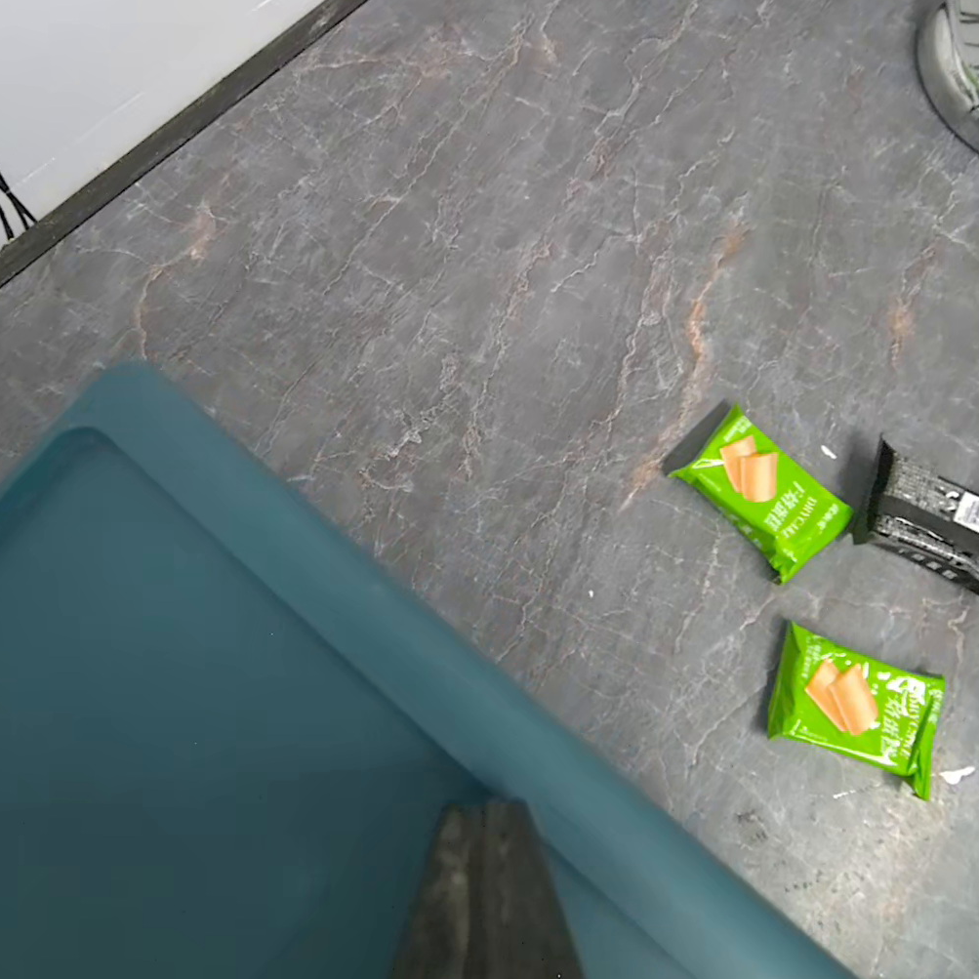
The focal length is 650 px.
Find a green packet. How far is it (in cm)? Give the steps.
Pixel: (853, 706)
Edge pixels: (844, 753), (877, 660)
Size in the image = sqrt((877 - 844)**2 + (753 - 660)**2) = 99 px
Actual size ~ 4.2 cm
Depth = focal length * actual size / size in the image = 650 * 4.2 / 99 = 27.6 cm
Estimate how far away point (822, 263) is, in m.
0.371
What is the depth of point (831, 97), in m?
0.400
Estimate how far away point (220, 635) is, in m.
0.106
